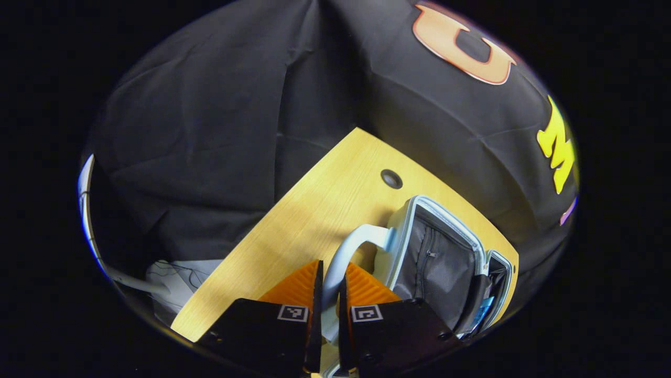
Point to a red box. I can't tell, because I don't see any red box.
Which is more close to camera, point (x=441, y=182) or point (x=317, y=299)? point (x=317, y=299)
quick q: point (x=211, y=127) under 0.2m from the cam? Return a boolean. false
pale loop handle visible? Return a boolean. true
